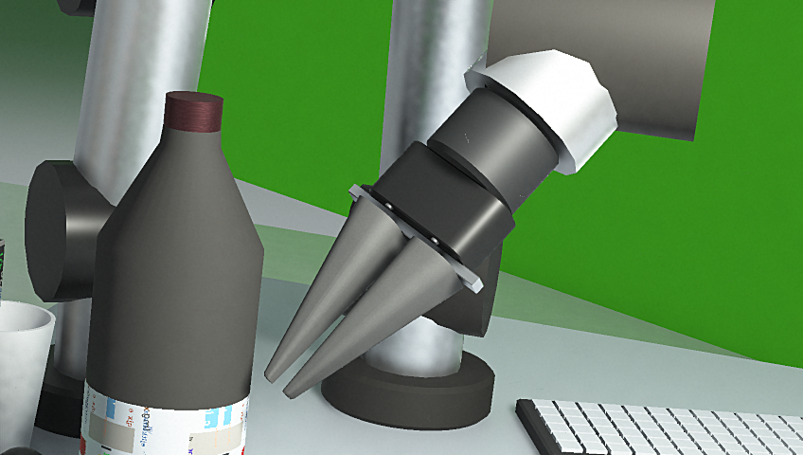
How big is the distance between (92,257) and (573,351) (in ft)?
1.803

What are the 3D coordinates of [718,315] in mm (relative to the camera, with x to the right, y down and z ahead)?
(846, 234, 5096)

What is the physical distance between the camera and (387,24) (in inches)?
231.86

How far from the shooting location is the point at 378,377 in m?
1.471

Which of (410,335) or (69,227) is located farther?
(410,335)

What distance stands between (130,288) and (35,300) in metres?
3.899

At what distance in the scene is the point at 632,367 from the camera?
1702 millimetres

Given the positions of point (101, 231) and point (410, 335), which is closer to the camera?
point (101, 231)

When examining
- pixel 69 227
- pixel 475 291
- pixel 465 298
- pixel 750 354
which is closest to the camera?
pixel 475 291

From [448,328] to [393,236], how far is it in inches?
19.18

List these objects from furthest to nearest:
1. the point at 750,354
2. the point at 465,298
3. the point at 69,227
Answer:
the point at 750,354 > the point at 465,298 > the point at 69,227

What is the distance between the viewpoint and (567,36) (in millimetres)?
989

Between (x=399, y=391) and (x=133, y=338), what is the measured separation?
50.5 centimetres

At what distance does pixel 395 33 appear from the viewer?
1.409m

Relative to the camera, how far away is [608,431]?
146.5cm

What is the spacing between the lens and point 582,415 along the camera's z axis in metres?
1.496

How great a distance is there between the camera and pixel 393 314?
0.984m

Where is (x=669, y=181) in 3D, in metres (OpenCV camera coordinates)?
(0.728, -0.125, 5.173)

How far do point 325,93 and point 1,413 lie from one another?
190.97 inches

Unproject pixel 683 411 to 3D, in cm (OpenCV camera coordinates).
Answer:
(22.7, 14.8, 153.6)

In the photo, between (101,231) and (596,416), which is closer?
(101,231)

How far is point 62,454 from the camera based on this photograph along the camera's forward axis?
1332 millimetres

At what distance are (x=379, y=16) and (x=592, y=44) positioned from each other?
4959 mm
